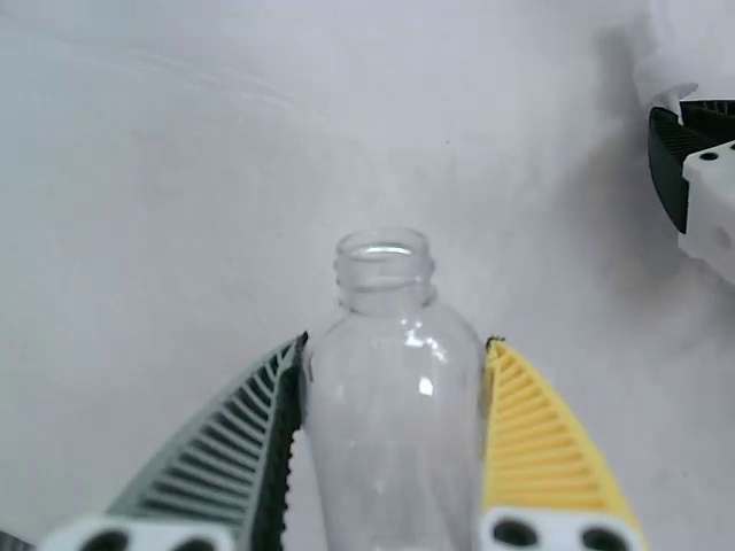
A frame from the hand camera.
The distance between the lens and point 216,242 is 29 cm.
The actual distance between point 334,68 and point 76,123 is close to 16 cm.
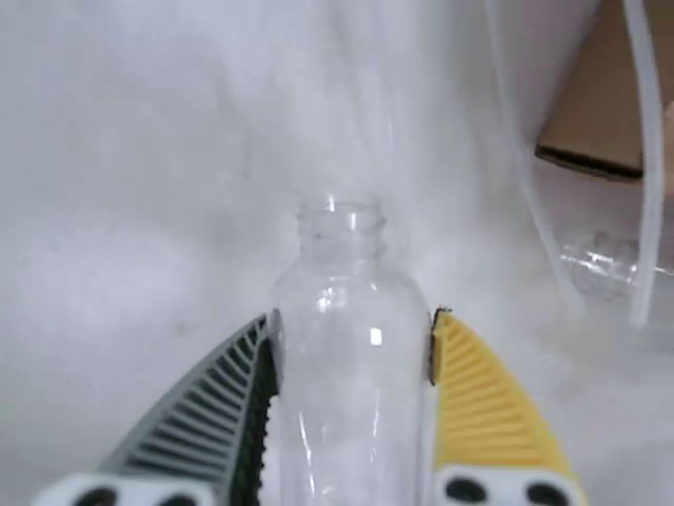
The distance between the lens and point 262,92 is 14 cm.
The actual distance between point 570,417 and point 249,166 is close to 14 cm.
